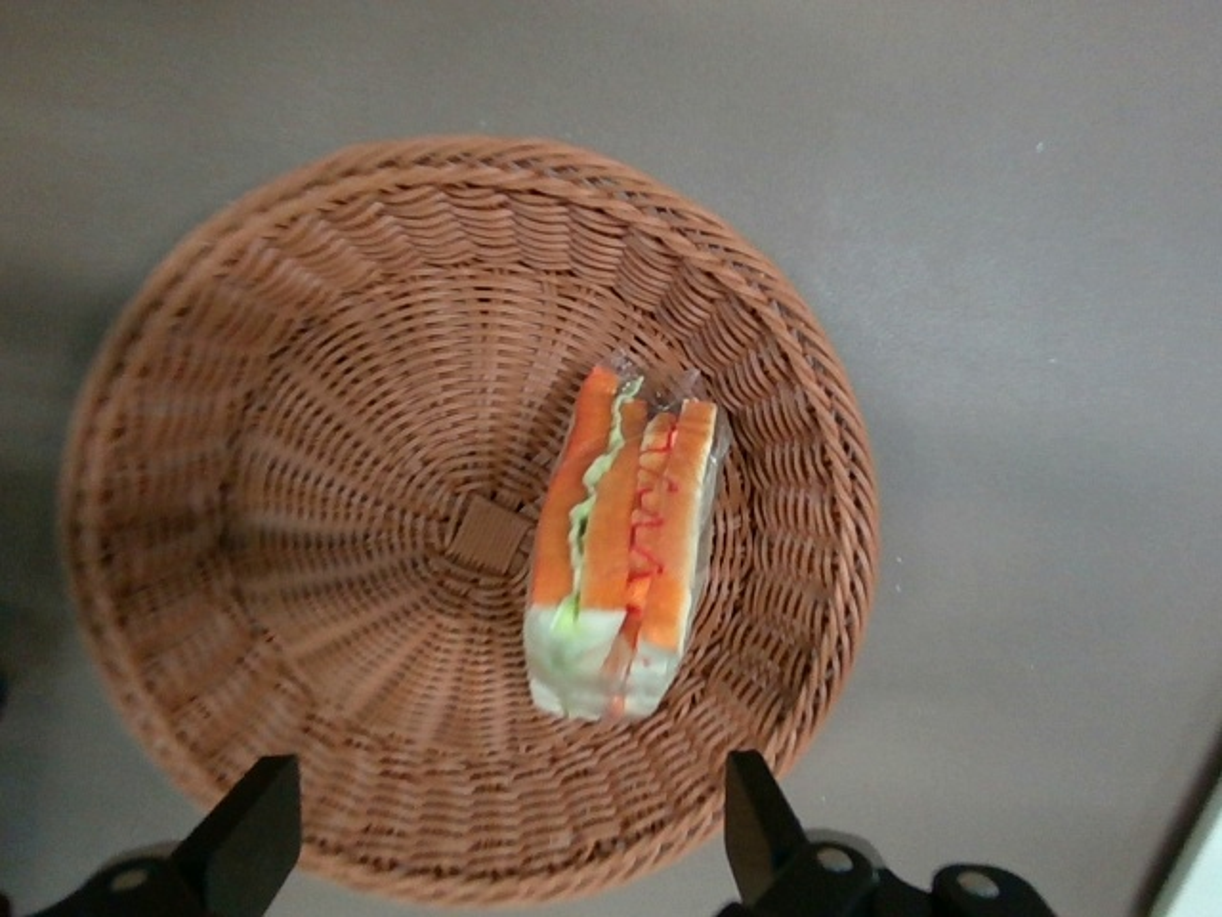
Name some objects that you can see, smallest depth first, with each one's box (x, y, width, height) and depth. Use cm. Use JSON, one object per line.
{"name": "plastic wrapped sandwich", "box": [525, 359, 204, 361], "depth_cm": 21.9}
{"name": "brown wicker basket", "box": [63, 138, 813, 768], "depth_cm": 29.6}

